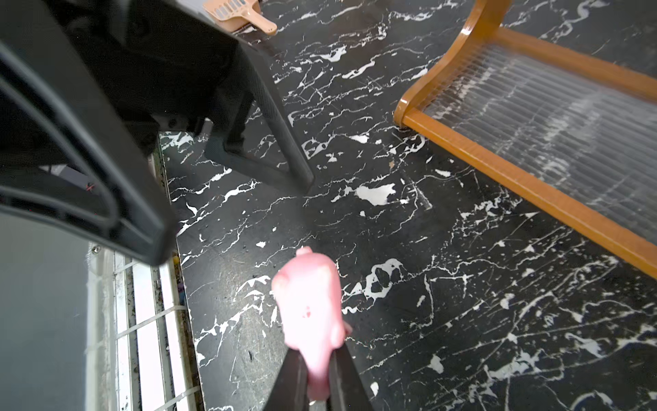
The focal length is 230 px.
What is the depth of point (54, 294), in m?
0.255
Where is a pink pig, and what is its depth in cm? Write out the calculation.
Position in the image: (306, 288)
Edges: (283, 330), (341, 316)
Apparent size = sqrt((341 - 283)**2 + (330 - 316)**2) = 60 px
Actual size ~ 2.1 cm
Distance from the camera = focal length * actual size / apparent size = 230 * 2.1 / 60 = 8.1 cm
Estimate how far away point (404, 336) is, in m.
0.189
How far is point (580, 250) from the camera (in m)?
0.195
